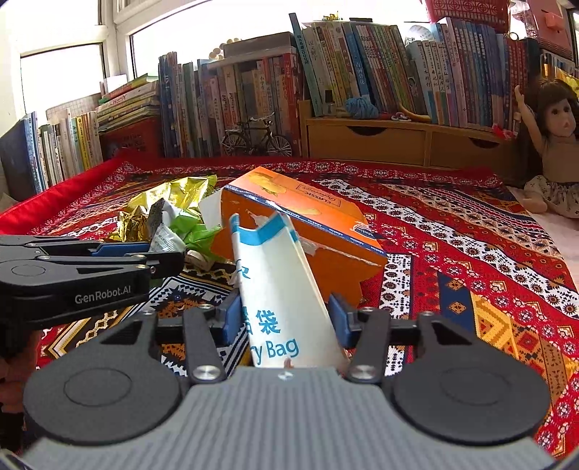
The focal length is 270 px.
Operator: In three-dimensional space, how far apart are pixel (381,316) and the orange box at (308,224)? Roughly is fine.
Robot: Approx. 12 cm
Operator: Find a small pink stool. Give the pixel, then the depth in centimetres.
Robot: This photo doesn't show any small pink stool.
